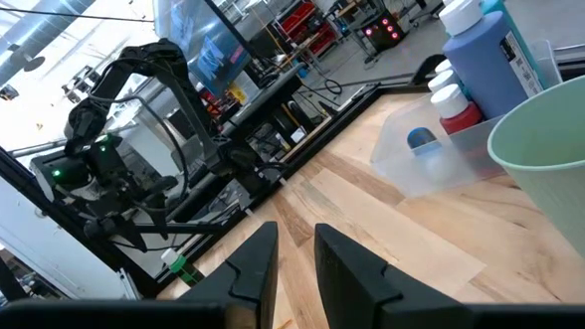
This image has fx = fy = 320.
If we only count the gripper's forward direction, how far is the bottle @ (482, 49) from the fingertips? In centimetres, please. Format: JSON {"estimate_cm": 20.8}
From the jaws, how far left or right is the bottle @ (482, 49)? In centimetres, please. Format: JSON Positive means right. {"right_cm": 17.7}
